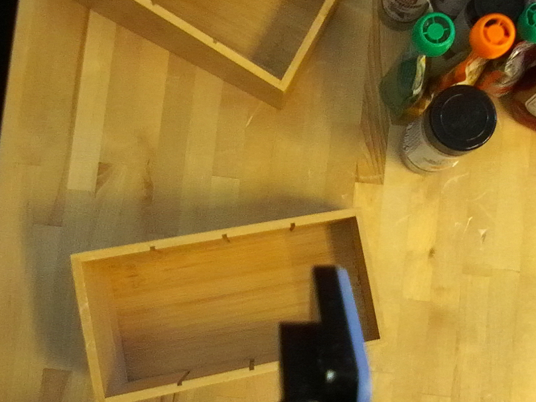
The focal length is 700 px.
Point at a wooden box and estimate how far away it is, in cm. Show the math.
Location: (188, 298)
Edge pixels: (83, 331), (368, 280)
Size in pixels = √((368 − 83)² + (331 − 280)²) = 290 px
True size ≈ 26.2 cm
Depth = focal length × true size / size in pixels = 700 × 26.2 / 290 = 63.2 cm
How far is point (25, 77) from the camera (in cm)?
69.5
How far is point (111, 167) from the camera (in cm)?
68.9
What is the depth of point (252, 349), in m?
0.667
